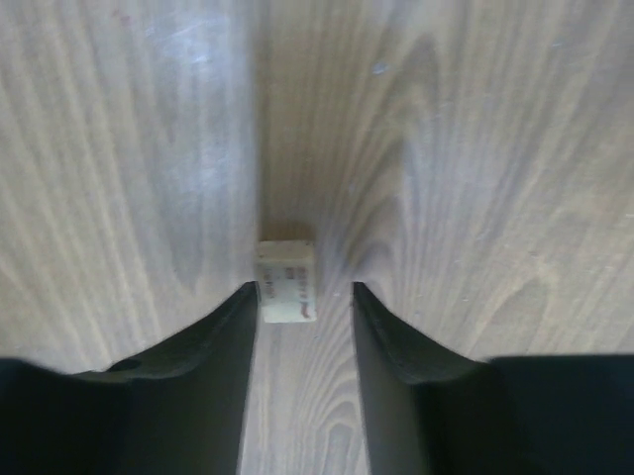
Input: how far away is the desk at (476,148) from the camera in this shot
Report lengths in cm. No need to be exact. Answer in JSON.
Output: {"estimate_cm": 13}
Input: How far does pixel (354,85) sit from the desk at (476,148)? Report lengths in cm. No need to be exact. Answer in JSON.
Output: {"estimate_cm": 5}
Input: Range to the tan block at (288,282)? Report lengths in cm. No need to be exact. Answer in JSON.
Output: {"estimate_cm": 14}
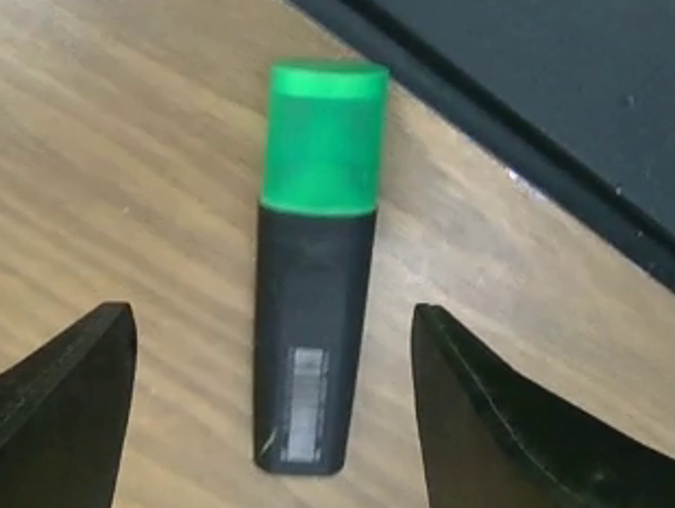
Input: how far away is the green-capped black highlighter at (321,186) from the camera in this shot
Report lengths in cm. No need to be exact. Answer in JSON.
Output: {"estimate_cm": 19}
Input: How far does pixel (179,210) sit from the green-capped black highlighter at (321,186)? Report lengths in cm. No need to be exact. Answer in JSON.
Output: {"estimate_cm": 4}
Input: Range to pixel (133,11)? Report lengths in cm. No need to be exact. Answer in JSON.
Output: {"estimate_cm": 19}
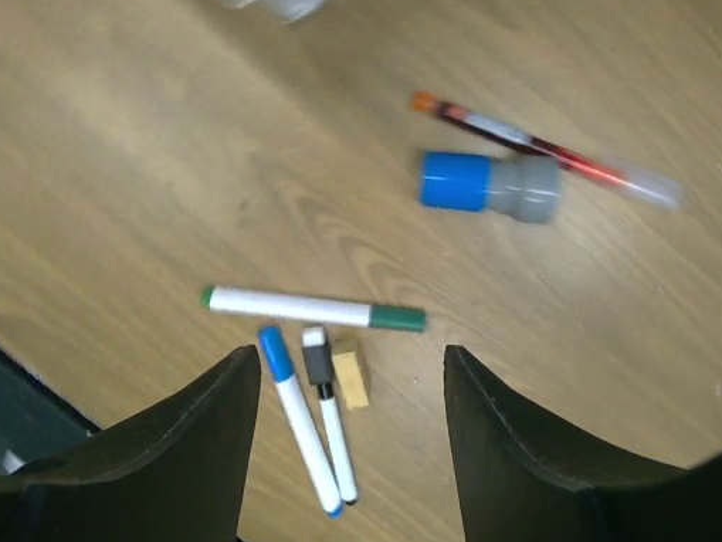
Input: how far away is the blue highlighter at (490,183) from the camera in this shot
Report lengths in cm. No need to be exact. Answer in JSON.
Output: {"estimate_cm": 26}
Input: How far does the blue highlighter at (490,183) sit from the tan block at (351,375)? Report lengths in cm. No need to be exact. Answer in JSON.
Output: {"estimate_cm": 12}
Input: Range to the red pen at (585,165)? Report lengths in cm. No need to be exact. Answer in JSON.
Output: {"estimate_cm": 28}
